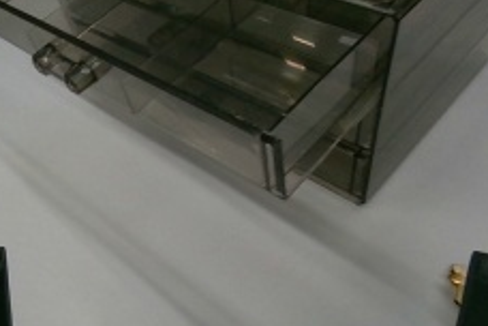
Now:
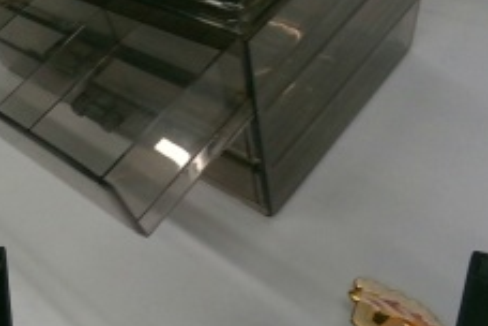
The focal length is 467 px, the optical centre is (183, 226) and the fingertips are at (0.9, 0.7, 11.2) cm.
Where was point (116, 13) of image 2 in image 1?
out of view
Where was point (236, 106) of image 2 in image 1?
[362, 89]
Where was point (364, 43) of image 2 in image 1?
[463, 48]
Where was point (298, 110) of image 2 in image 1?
[408, 100]
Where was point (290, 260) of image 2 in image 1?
[383, 245]
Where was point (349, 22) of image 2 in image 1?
[460, 22]
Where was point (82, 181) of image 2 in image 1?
[234, 138]
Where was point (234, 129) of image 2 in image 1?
[363, 109]
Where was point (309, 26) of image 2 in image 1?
[431, 20]
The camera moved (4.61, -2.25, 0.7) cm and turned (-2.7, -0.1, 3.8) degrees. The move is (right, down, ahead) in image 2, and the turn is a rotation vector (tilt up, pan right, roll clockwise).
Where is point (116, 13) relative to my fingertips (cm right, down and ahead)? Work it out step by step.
Match in image 1: out of view, so can't triangulate
Estimated depth ≈ 19.0 cm
Right of the camera = (x − centre x) × depth / focal length = (116 − 183) × 19.0 / 467 = -2.7 cm
Down from the camera = (y − centre y) × depth / focal length = (13 − 226) × 19.0 / 467 = -8.7 cm
Offset = (right, down, depth) − fingertips = (-2.7, -8.7, 19.0) − (0.9, 0.7, 11.2) = (-3.6, -9.4, 7.8) cm
Between the fingers? no
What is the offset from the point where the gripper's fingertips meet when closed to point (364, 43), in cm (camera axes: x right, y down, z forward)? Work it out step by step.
Match in image 1: (463, 48)
Lens distortion: small
Corrected for the turn = (463, 48) rotated by (2.7, 0.1, -3.8) degrees = (456, 3)
Shift in x = 456 − 364 = 92 px
Pixels from centre = 456 − 183 = 273 px
Depth = (focal length × move right − pixels from centre × move ahead) / shift = (467 × 4.61 − 273 × 0.7) / 92 = (2152.87 − 191.1) / 92 = 1961.77 / 92 = 21.3 cm
Right of the camera = (x − centre x) × depth / focal length = (364 − 183) × 21.3 / 467 = 8.3 cm
Down from the camera = (y − centre y) × depth / focal length = (43 − 226) × 21.3 / 467 = -8.3 cm
Offset = (right, down, depth) − fingertips = (8.3, -8.3, 21.3) − (0.9, 0.7, 11.2) = (7.4, -9.0, 10.1) cm
Between the fingers? no
